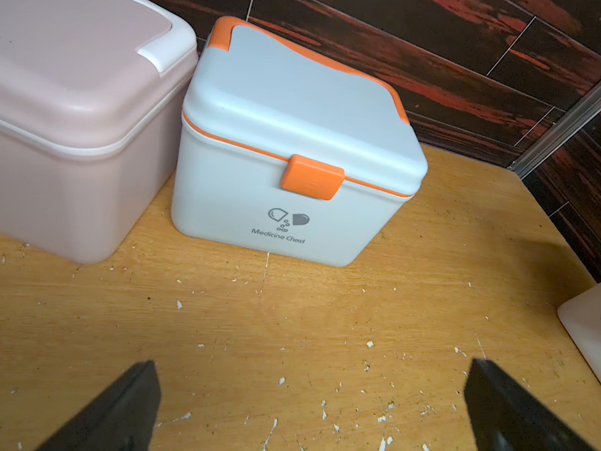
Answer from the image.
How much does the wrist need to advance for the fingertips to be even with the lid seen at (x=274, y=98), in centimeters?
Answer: 19.2 cm along the approach axis.
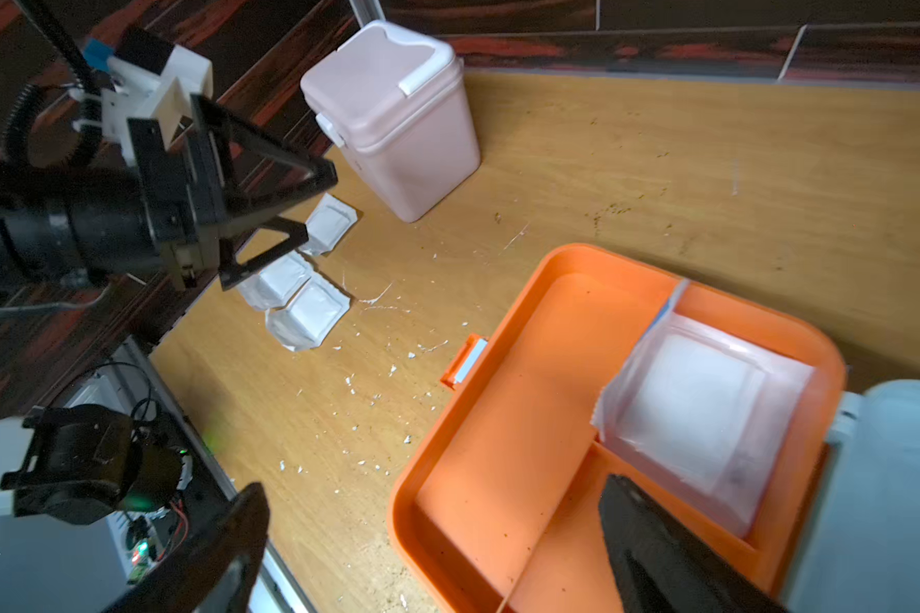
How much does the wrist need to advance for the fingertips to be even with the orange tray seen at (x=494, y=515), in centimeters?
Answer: 7.0 cm along the approach axis.
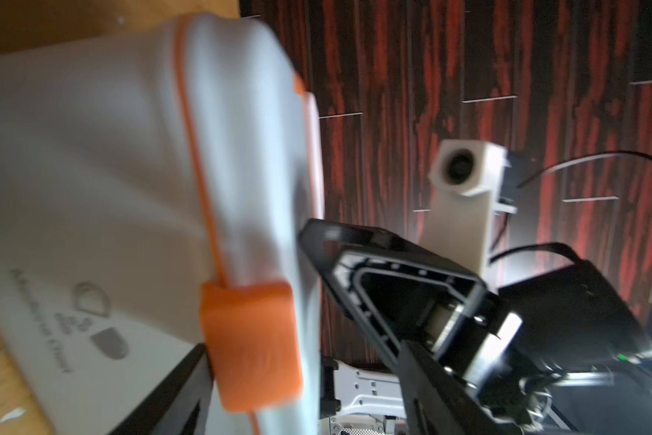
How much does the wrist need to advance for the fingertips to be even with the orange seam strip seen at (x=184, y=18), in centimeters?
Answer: 3.1 cm along the approach axis.
